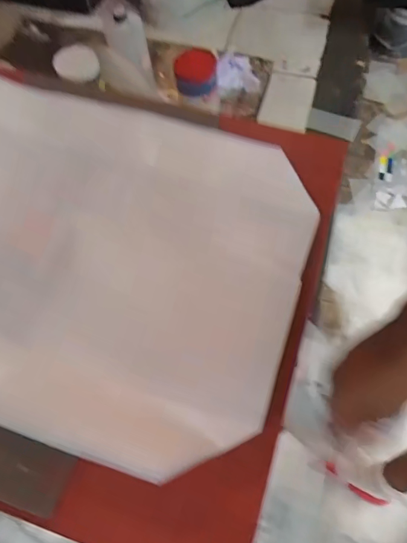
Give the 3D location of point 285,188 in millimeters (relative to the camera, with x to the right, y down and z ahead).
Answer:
(73, -74, 376)

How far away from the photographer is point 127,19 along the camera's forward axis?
2.994 ft

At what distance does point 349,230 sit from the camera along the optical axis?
1.424m

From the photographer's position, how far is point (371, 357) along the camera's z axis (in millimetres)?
411

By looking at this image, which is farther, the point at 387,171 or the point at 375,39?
the point at 375,39

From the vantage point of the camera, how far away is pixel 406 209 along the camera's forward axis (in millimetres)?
1465

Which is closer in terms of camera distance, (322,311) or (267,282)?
(267,282)

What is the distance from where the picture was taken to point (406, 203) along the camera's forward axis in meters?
1.474

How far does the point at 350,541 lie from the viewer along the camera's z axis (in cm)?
102.9

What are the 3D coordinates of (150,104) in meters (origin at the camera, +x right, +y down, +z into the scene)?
(-0.129, -0.402, 1.017)

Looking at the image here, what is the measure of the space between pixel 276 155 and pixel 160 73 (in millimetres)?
882

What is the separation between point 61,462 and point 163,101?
37.25 inches

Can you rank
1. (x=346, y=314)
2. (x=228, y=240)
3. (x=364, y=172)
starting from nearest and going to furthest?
(x=228, y=240) → (x=346, y=314) → (x=364, y=172)

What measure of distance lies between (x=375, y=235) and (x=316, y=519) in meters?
0.873

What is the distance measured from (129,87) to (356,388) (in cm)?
86.0

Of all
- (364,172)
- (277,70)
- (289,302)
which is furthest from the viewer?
(277,70)

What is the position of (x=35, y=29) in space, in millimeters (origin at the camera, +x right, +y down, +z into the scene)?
(-484, -696, 1216)

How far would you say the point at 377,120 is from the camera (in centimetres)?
166.0

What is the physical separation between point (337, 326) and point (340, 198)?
0.471m

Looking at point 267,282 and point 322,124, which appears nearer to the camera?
point 267,282

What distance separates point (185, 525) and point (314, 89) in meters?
1.699

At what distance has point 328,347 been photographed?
47.07 inches

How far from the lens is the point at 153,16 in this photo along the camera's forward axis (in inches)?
73.45
